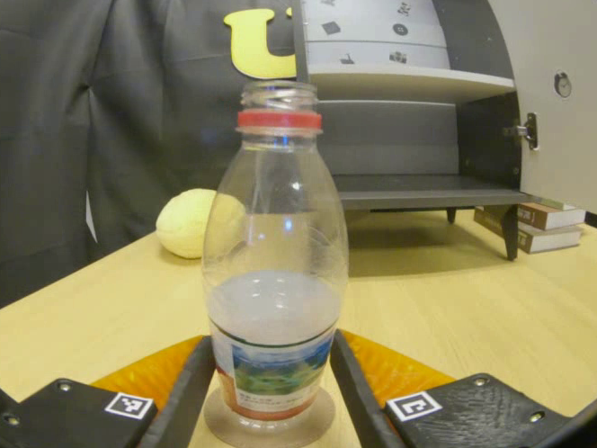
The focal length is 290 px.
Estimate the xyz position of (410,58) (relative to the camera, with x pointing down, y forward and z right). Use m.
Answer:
(-0.464, 0.571, 0.302)

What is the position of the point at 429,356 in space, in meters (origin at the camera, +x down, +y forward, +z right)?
(0.165, 0.252, 0.142)

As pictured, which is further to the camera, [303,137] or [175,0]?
[175,0]

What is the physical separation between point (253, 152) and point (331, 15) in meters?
0.745

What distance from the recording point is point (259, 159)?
9.8cm

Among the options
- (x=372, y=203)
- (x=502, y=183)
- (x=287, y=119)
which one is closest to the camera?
(x=287, y=119)

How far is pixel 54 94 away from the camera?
57.0cm

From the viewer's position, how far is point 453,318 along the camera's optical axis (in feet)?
1.018

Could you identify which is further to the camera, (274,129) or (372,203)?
(372,203)

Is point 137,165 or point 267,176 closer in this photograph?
point 267,176

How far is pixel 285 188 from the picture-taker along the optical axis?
0.322 ft

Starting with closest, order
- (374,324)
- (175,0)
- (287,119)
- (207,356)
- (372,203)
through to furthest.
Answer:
(287,119) < (207,356) < (374,324) < (372,203) < (175,0)

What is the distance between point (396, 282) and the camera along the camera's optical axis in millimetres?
420

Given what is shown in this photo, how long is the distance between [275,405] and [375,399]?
0.191 feet

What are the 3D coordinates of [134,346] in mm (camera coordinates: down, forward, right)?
(171, 264, -185)

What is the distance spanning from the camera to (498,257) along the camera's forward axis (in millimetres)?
455

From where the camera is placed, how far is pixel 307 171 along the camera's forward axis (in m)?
0.101

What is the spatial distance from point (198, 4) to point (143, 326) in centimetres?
111.9

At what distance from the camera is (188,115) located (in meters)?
0.790

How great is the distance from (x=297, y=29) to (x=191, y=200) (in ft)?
1.282

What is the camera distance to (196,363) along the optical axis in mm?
113

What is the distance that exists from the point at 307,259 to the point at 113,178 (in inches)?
39.88

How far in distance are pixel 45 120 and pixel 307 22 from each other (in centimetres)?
86.8
